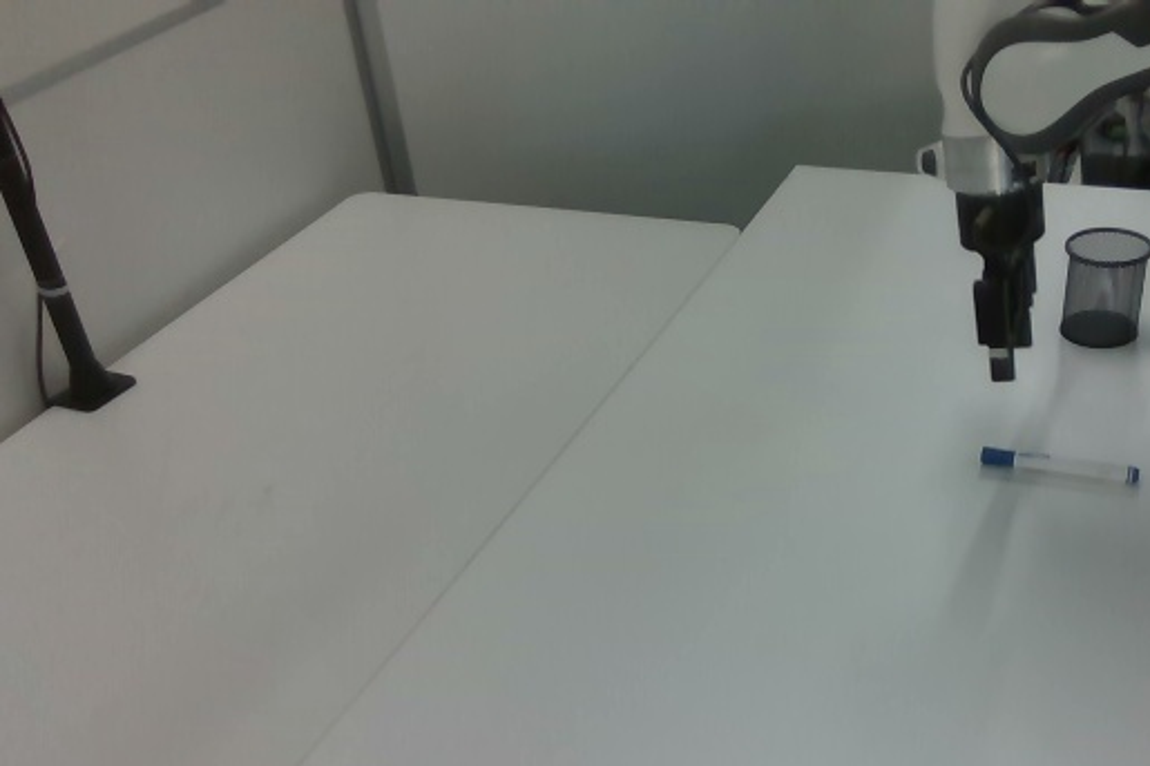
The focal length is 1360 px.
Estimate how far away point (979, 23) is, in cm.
109.0
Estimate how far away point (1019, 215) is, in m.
1.167
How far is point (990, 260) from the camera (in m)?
1.188
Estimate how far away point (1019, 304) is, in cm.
120.3
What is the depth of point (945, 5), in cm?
110.2
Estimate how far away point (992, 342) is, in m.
1.195
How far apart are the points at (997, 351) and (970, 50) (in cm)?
25.9
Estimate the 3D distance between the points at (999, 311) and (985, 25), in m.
0.233
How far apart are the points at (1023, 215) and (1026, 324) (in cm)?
14.0
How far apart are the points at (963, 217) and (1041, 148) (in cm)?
16.3
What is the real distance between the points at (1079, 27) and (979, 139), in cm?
16.8
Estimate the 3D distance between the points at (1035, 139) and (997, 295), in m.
0.174
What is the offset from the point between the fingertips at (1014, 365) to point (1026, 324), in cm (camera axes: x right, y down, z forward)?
1.4, -4.0, 1.4
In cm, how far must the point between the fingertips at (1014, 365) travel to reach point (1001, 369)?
5.2
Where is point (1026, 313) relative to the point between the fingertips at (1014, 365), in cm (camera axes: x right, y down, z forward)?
1.3, -4.9, 1.0
